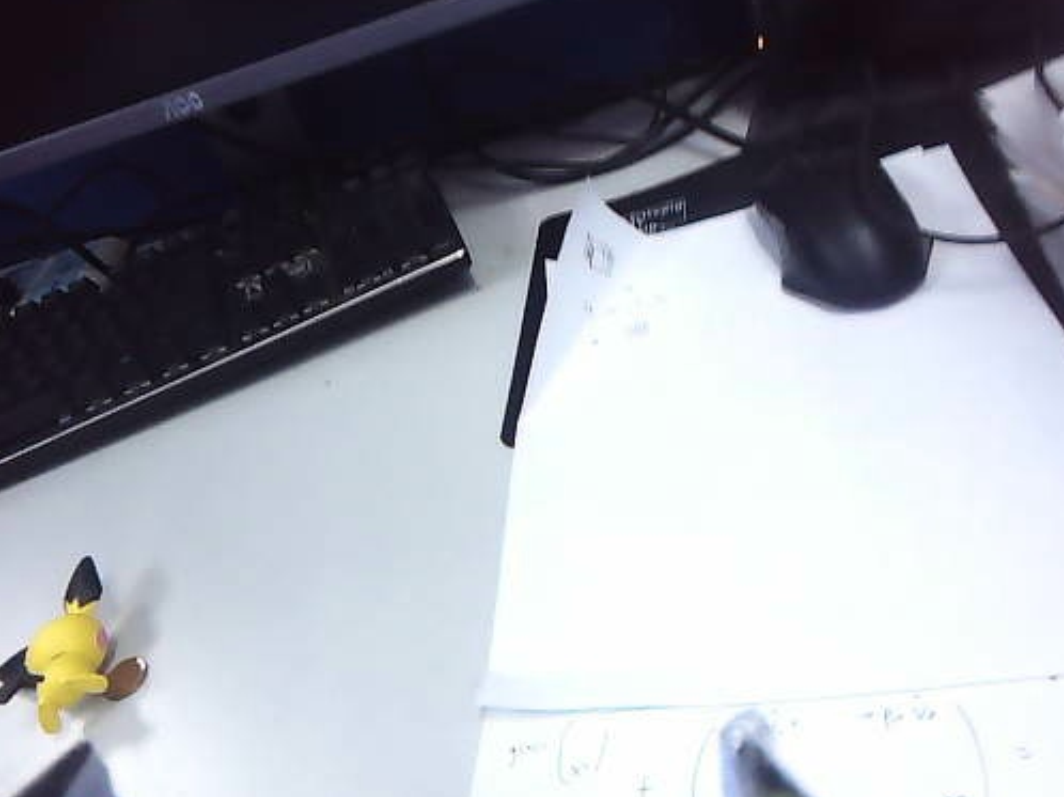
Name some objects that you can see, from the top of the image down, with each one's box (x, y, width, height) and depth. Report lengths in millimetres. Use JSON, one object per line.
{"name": "black cable", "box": [474, 60, 284, 124], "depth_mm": 655}
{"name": "black computer mouse", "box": [752, 156, 180, 154], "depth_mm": 448}
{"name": "brown coin", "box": [103, 656, 44, 45], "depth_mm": 415}

